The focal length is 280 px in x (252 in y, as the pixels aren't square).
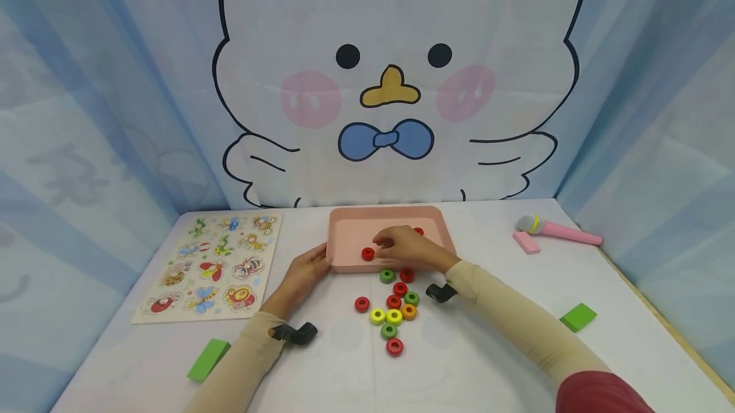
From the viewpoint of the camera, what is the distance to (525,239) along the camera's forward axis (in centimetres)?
63.5

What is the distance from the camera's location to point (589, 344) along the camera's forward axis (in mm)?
461

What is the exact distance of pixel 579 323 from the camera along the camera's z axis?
0.487 metres

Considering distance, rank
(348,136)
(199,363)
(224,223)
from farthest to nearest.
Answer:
(224,223)
(348,136)
(199,363)

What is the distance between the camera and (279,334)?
444 millimetres

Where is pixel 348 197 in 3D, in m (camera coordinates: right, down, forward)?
(-0.044, -0.034, 0.737)

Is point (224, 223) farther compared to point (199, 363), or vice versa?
point (224, 223)

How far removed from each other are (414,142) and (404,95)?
0.117 meters

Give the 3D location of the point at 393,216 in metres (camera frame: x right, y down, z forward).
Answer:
(0.068, 0.020, 0.663)

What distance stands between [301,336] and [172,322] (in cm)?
24.0

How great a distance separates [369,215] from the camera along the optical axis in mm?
656

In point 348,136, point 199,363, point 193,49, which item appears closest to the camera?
point 199,363

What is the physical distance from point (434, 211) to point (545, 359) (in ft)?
1.235

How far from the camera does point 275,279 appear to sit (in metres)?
0.566

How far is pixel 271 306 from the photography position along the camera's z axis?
1.497 ft

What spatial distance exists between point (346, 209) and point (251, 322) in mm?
322

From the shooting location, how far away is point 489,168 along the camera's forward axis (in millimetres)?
688

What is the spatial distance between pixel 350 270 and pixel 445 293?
0.193m

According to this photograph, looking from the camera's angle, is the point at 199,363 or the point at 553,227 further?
the point at 553,227

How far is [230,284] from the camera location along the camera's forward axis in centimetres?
55.2

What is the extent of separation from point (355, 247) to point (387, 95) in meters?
0.356

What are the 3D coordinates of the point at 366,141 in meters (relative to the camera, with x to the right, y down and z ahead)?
(0.004, -0.165, 0.614)
